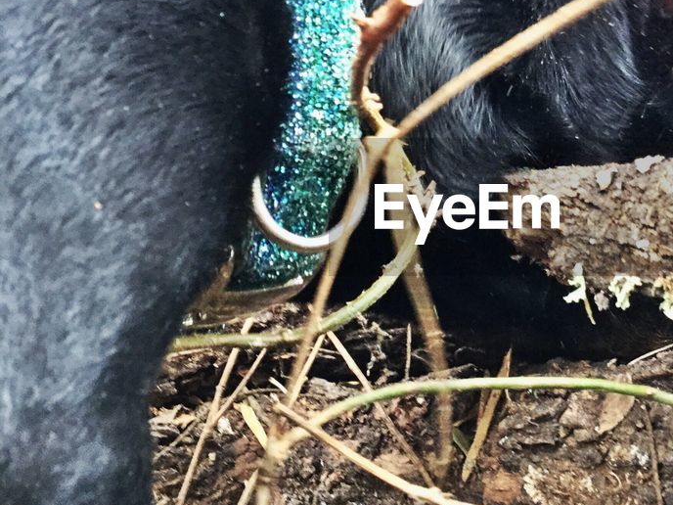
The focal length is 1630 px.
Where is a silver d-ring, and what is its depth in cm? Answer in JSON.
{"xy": [322, 238], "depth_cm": 55.1}
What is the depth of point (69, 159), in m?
0.463
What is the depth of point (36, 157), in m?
0.460
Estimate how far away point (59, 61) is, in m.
0.467
